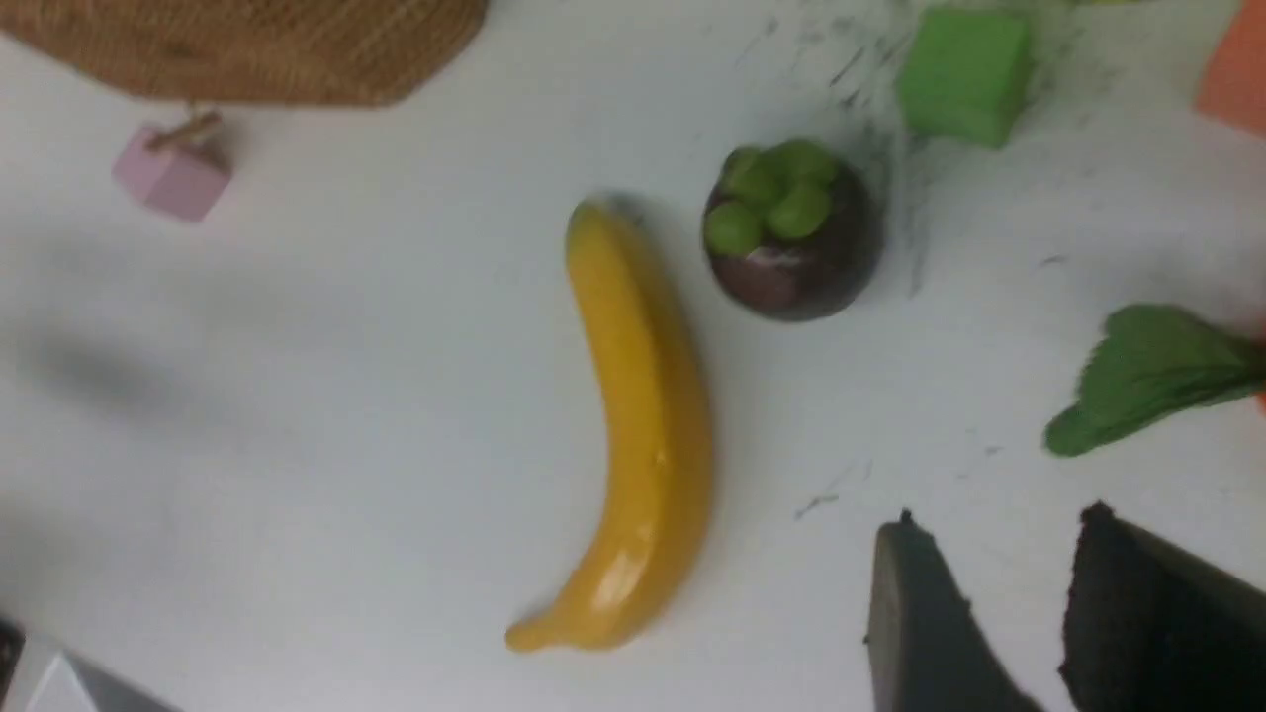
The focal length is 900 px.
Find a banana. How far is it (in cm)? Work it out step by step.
Location: (630, 572)
Opposite edges: (596, 649), (655, 263)
Size in pixels = √((655 - 596)² + (649 - 263)²) = 390 px
Actual size ≈ 15.0 cm
Distance = focal length · actual size / size in pixels = 900 · 15.0 / 390 = 34.6 cm
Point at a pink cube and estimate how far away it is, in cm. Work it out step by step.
Location: (173, 179)
Opposite edges: (124, 152), (216, 199)
Size in pixels = √((216 - 124)² + (199 - 152)²) = 103 px
Actual size ≈ 5.2 cm
Distance = focal length · actual size / size in pixels = 900 · 5.2 / 103 = 45.4 cm
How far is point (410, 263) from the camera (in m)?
0.429
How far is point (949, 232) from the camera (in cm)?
33.2
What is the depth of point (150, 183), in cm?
46.0
